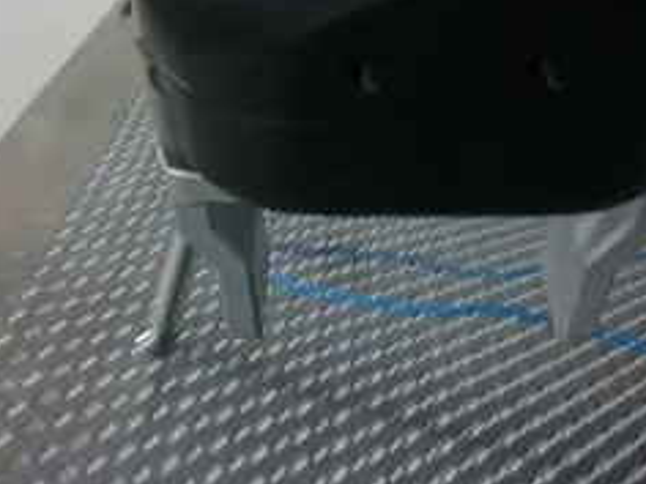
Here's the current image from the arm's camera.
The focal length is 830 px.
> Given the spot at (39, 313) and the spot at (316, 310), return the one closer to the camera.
The spot at (39, 313).
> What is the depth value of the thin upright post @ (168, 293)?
About 41.0 cm.
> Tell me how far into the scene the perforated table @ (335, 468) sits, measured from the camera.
About 40.1 cm.
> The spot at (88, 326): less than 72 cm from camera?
Yep.
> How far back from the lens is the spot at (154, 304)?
About 41.8 cm.
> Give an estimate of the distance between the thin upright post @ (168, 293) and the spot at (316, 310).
About 11.7 cm.
